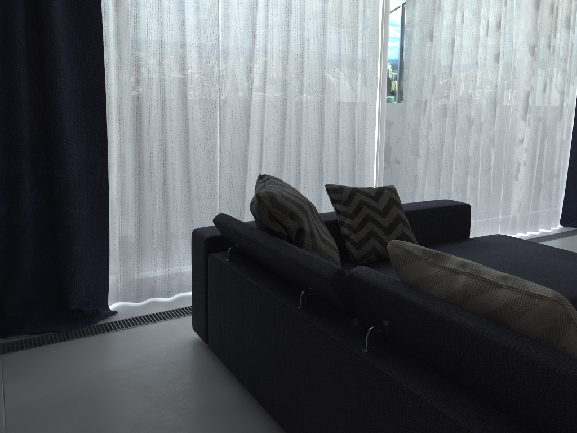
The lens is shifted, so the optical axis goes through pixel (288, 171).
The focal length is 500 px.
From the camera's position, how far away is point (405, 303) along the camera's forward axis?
3.76 ft

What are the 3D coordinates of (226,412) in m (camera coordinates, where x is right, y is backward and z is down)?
(-0.21, -1.69, 0.82)

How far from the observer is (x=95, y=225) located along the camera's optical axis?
7.84 ft

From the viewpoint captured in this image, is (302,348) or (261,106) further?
(261,106)

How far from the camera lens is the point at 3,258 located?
2.22m

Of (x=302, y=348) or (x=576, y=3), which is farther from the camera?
(x=576, y=3)

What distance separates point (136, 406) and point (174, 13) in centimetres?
180

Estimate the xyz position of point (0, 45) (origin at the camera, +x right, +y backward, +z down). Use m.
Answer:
(-1.21, -2.09, -0.53)

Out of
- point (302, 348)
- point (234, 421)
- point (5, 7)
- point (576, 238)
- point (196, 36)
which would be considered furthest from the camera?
point (576, 238)

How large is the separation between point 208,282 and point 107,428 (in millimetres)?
632

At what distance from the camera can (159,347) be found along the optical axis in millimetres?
2137

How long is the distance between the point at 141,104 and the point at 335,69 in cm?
122

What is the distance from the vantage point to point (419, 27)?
10.9ft

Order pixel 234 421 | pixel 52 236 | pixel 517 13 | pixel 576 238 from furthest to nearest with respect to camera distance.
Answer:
pixel 576 238 → pixel 517 13 → pixel 52 236 → pixel 234 421

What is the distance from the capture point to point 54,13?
2152mm

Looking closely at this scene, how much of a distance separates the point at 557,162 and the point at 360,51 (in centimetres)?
224

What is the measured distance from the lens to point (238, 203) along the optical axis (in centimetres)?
281

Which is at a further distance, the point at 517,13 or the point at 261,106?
the point at 517,13

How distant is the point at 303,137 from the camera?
3040mm

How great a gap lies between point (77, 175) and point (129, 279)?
63cm

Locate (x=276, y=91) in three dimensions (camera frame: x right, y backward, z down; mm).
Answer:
(-67, -2872, -464)

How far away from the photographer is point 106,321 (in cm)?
239

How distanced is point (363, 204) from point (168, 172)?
1018 millimetres
